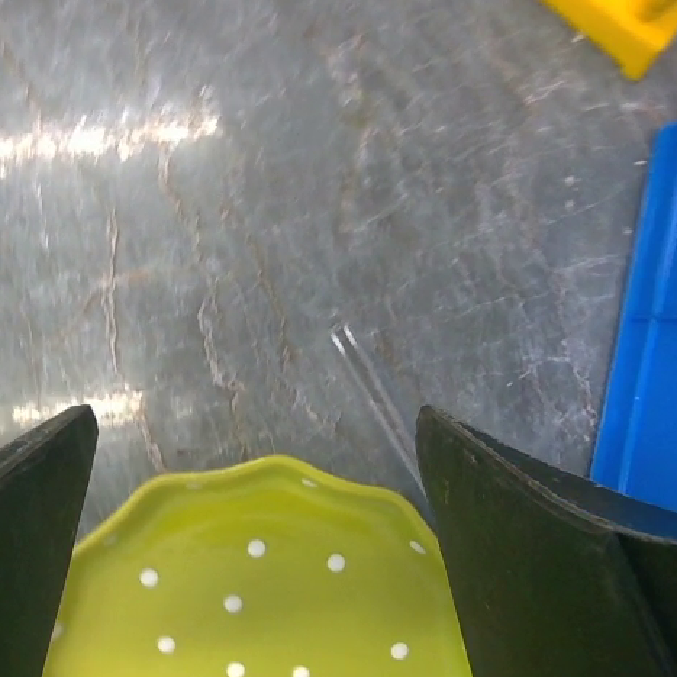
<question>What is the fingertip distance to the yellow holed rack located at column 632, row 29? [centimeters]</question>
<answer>Something like 23.2 cm.</answer>
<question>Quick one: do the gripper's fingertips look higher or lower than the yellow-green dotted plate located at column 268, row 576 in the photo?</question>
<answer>The gripper's fingertips are higher in the photo.</answer>
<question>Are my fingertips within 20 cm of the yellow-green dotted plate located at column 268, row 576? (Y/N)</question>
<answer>Y</answer>
